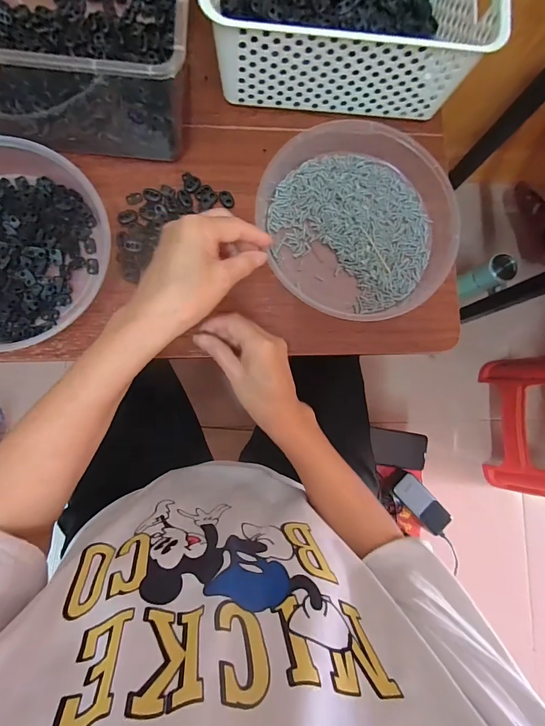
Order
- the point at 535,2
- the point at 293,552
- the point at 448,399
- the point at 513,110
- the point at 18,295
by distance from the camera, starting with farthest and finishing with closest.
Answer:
the point at 448,399
the point at 513,110
the point at 535,2
the point at 18,295
the point at 293,552

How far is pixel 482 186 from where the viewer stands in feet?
3.628

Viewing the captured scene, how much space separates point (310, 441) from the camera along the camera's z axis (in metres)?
0.369

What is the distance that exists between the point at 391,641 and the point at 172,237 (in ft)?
1.042

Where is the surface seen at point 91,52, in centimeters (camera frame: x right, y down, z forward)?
(-21.2, -36.2, 42.9)

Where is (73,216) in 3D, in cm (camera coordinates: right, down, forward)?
(-22.7, -16.7, 41.5)

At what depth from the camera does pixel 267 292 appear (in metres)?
0.428

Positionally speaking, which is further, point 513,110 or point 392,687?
point 513,110

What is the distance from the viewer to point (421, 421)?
109.3cm

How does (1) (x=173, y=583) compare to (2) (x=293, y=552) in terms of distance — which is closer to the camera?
(1) (x=173, y=583)

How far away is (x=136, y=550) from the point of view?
27.5 cm

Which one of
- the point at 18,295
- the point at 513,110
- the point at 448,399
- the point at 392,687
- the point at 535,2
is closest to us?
the point at 392,687

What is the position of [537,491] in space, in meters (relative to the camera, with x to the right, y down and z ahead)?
(0.623, 0.304, 0.860)

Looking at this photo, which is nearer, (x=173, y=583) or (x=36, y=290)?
(x=173, y=583)

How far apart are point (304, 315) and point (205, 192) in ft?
0.624

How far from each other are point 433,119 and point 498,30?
0.106 m

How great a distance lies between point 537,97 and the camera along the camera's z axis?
2.228 feet

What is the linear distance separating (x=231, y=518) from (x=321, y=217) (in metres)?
0.355

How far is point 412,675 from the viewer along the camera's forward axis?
21.1cm

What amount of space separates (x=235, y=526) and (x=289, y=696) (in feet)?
0.471

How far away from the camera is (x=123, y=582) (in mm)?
241

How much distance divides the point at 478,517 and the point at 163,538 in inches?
39.17

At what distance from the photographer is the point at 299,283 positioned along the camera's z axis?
43.7 centimetres
